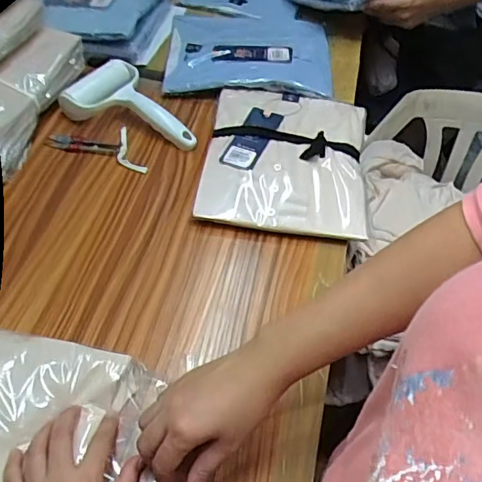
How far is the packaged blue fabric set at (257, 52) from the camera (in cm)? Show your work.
Edge pixels: (168, 54), (330, 58)
Actual span: about 25.3 cm
Span in the image = sqrt((330 - 168)^2 + (58 - 54)^2) = 162 px
Focal length: about 500 px
Depth = focal length * actual span / span in the image = 500 * 25.3 / 162 = 78.1 cm
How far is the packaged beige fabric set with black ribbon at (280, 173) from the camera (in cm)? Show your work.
Edge pixels: (195, 198), (366, 198)
Actual span: about 22.5 cm
Span in the image = 366 - 195 = 171 px
Depth = focal length * actual span / span in the image = 500 * 22.5 / 171 = 65.8 cm
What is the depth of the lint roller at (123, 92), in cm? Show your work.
Edge pixels: (58, 99), (195, 136)
Actual span: about 18.8 cm
Span in the image = sqrt((195 - 58)^2 + (136 - 99)^2) = 142 px
Depth = focal length * actual span / span in the image = 500 * 18.8 / 142 = 66.2 cm
